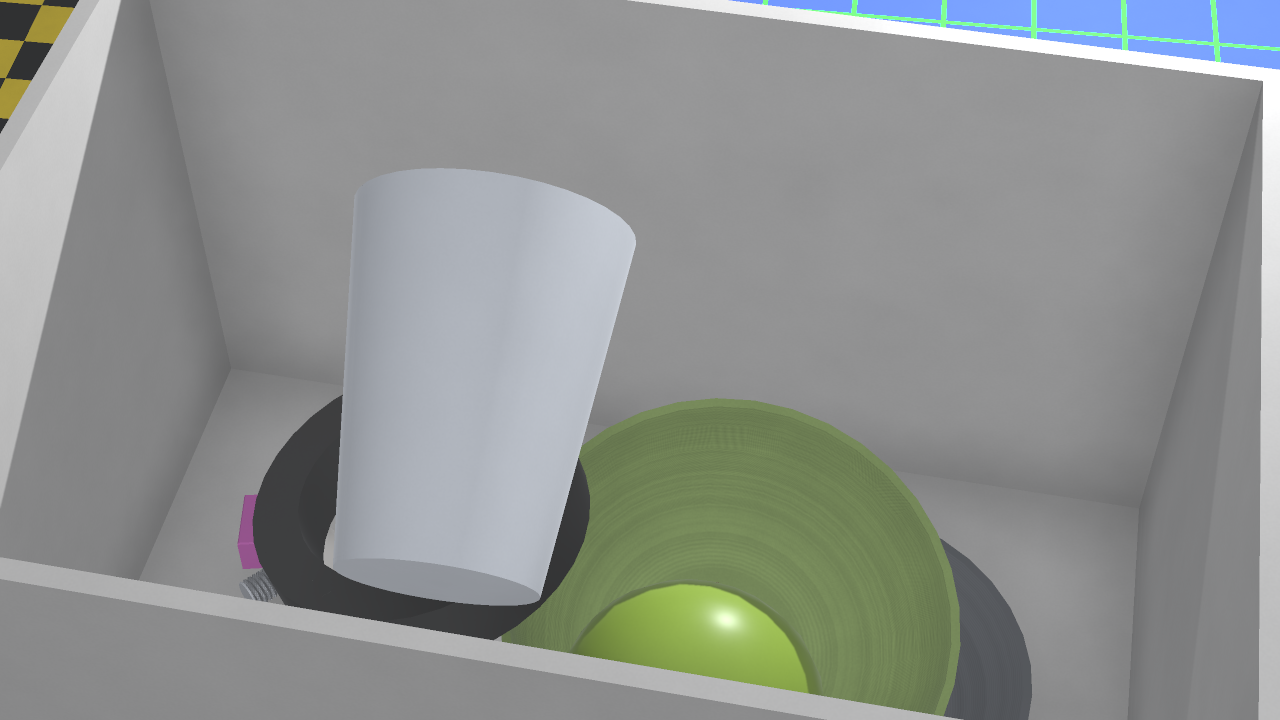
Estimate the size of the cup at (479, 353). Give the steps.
True span ≈ 12.8 cm
Opposite edges: (452, 601), (500, 173)
Span in pixels = sqrt((500 - 452)^2 + (601 - 173)^2) = 431 px
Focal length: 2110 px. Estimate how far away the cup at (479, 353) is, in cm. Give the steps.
Distance = focal length * true span / span in pixels = 2110 * 12.8 / 431 = 62.7 cm
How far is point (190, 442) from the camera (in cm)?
82.7
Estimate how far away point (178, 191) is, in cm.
77.3
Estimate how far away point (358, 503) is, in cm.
59.5
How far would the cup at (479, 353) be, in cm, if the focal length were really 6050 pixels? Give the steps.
Distance = focal length * true span / span in pixels = 6050 * 12.8 / 431 = 179.7 cm
